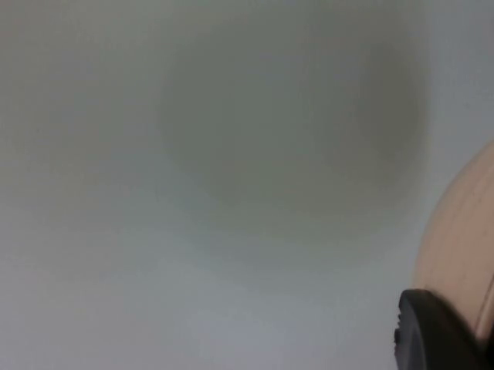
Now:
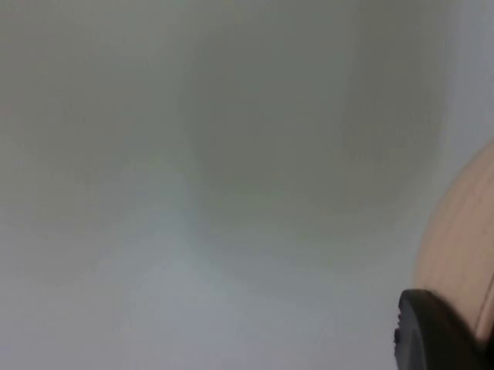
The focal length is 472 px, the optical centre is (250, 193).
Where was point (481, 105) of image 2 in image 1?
out of view
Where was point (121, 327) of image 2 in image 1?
[189, 315]
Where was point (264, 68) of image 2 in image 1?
[297, 80]
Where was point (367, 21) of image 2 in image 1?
[386, 29]
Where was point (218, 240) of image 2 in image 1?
[266, 236]
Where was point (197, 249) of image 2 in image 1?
[249, 244]
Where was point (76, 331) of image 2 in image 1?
[152, 320]
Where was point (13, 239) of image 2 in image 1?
[96, 244]
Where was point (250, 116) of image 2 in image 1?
[287, 124]
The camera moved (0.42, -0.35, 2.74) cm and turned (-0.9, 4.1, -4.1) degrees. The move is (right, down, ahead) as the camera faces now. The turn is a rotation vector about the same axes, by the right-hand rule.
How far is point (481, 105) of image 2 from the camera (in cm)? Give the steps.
In image 1: out of view, so can't triangulate
Depth by eye ≈ 26.1 cm
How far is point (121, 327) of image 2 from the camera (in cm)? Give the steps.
In image 1: (189, 315)
Lens distortion: small
With the camera's turn undone = (189, 315) rotated by (0.9, -4.1, 4.1) degrees = (146, 303)
Parallax in x = 146 − 121 = 25 px
Pixels from centre = 146 − 250 = -104 px
Depth = (focal length × move right − pixels from centre × move ahead) ÷ parallax = (472 × 0.42 − (-104) × 2.74) ÷ 25 = (198.24 − (-284.96)) ÷ 25 = 483.2 ÷ 25 = 19.3 cm
